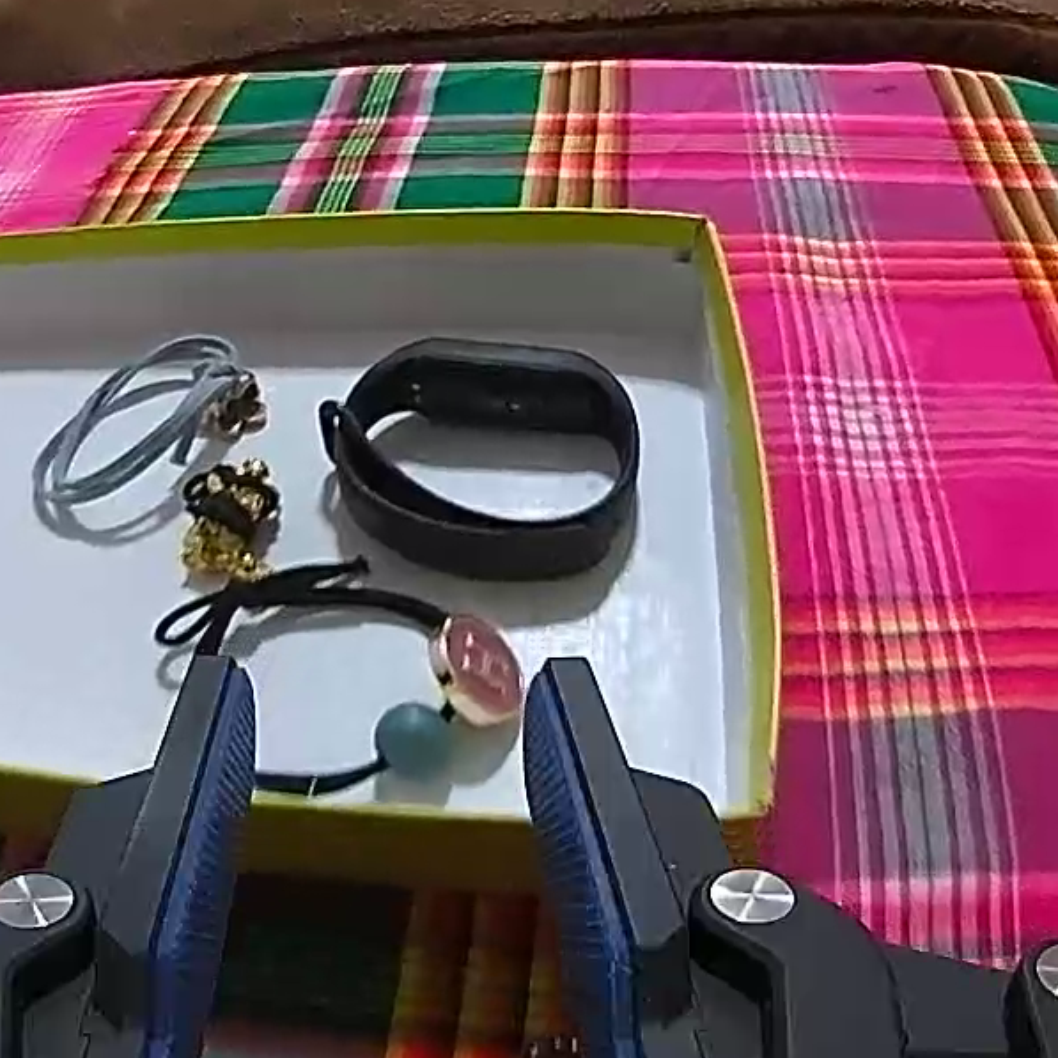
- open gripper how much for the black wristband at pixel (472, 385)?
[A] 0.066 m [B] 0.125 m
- A
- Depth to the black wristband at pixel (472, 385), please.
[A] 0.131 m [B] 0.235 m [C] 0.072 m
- B
